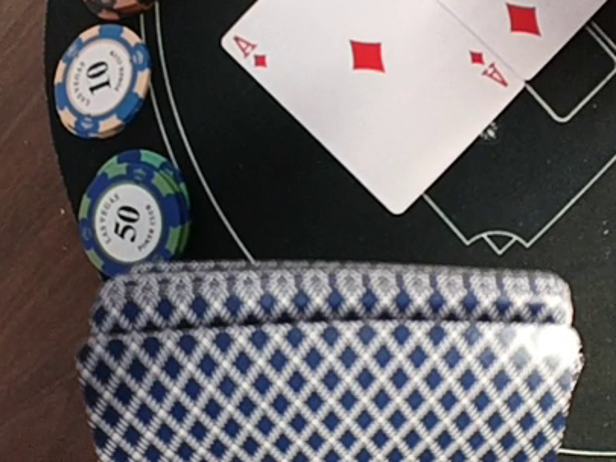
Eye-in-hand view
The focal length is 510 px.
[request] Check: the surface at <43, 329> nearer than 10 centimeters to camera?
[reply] No
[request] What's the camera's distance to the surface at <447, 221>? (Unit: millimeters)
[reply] The depth is 157 millimeters.
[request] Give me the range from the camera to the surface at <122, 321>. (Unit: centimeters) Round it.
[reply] Looks like 6 centimeters.
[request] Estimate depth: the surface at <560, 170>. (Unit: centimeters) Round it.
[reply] Approximately 15 centimeters.
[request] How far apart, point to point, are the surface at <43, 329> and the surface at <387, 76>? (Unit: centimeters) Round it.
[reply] roughly 16 centimeters
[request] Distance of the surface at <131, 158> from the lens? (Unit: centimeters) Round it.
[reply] The surface at <131, 158> sits about 17 centimeters away.
